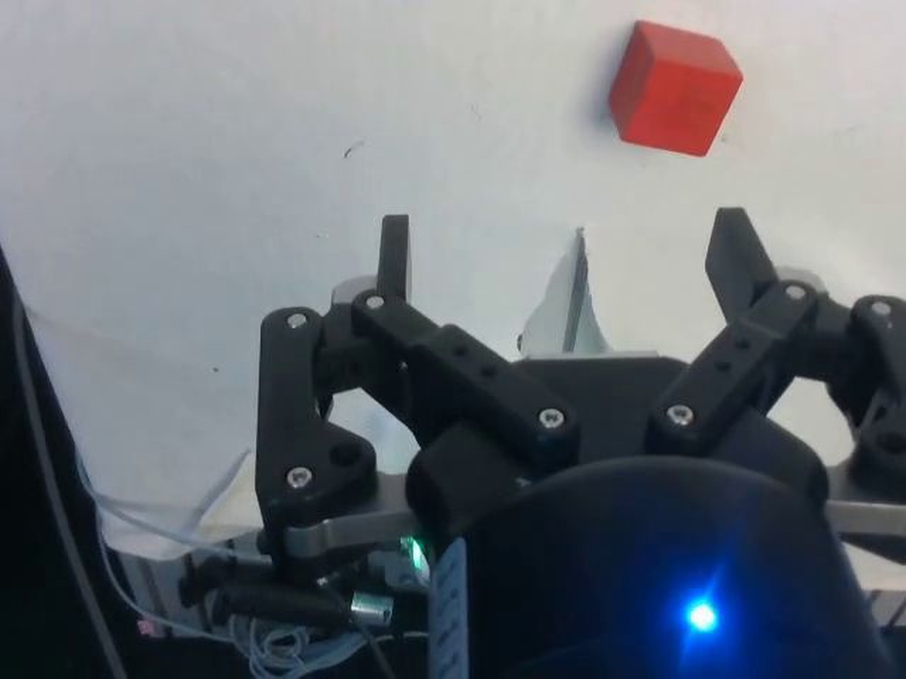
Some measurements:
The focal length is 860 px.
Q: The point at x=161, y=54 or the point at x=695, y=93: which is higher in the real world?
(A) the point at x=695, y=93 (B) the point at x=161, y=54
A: A
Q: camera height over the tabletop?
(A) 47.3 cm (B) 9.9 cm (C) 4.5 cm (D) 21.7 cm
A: A
